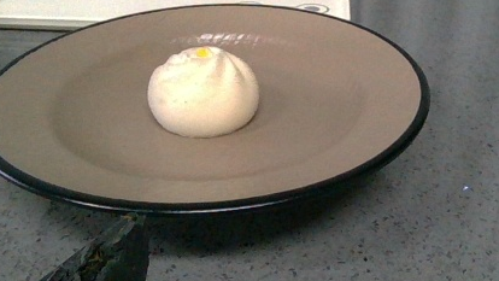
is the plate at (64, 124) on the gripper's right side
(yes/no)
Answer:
No
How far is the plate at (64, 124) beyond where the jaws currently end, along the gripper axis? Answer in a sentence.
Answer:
The gripper's remaining advance to be level with the plate at (64, 124) is 130 millimeters.
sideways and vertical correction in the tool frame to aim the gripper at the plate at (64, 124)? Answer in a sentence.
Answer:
To line the gripper up with the plate at (64, 124) in its own frame, it should move 123 millimeters to the left and 52 millimeters down.
